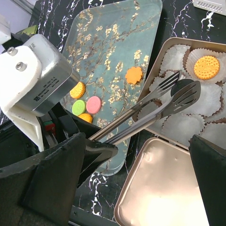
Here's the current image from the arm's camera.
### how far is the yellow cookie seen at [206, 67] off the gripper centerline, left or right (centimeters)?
Right: 13.4cm

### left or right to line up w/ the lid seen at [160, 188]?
Right

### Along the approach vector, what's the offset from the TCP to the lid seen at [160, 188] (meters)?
0.035m

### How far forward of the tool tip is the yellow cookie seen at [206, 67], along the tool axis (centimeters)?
21.3cm

